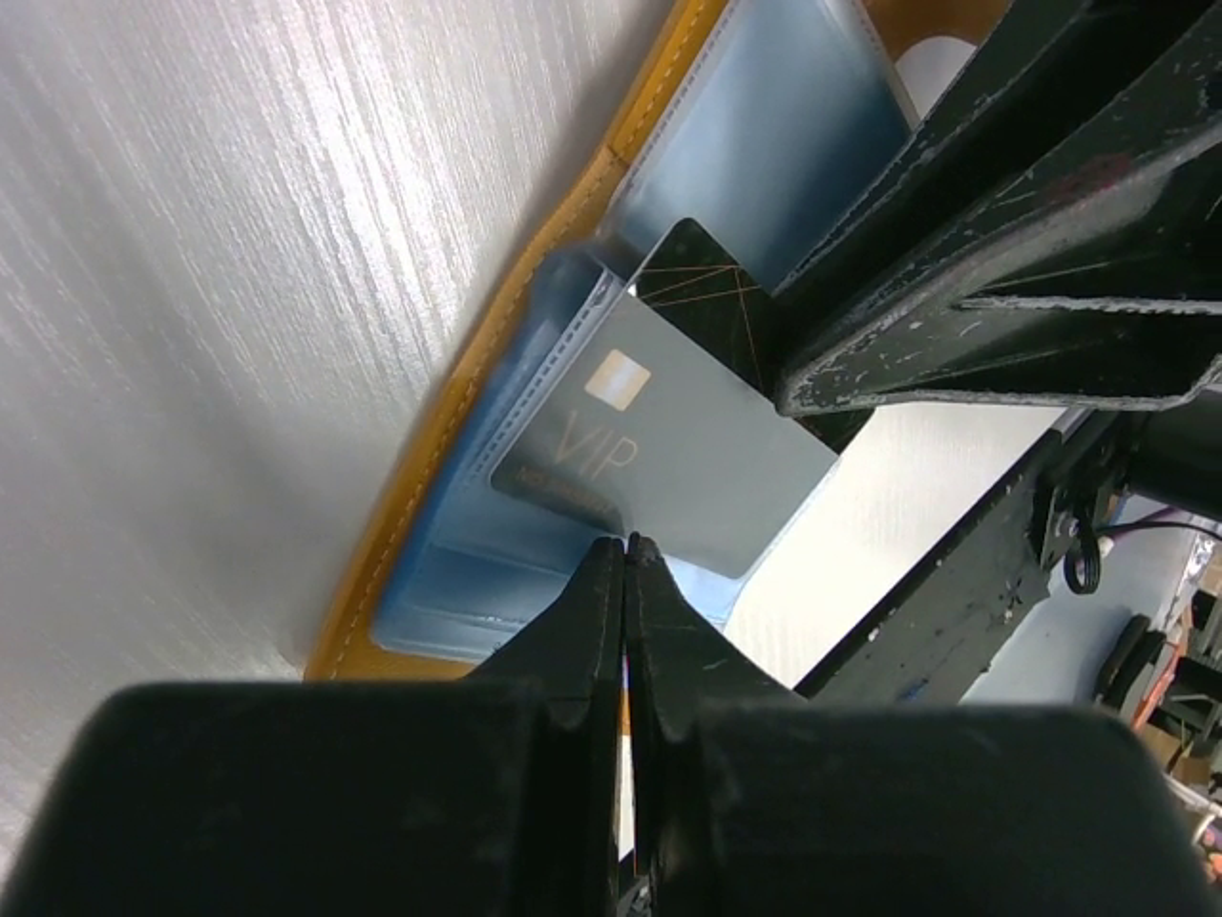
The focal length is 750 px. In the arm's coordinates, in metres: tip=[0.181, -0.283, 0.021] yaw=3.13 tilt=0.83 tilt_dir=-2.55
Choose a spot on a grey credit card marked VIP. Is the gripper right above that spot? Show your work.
Grey credit card marked VIP: at (652, 440)
Where the gripper would land: (590, 534)
Gap right in the picture ≈ 0.004 m
Gap up in the picture ≈ 0.025 m
Picture right, in the arm's axes = (cos(yaw), sin(yaw)) = (cos(3.13), sin(3.13)) = (-1.000, 0.012)
Picture up, in the arm's axes = (-sin(yaw), cos(yaw)) = (-0.012, -1.000)
Move = gap right * picture right + gap up * picture up = 0.004 * (-1.000, 0.012) + 0.025 * (-0.012, -1.000) = (-0.004, -0.025) m
Target = tip + move = (0.181, -0.283) + (-0.004, -0.025) = (0.177, -0.308) m
Length of the move = sqrt((-0.004)^2 + (-0.025)^2) = 0.025 m
Lined up (within 0.02 m)? 0.025 >= 0.02, so no
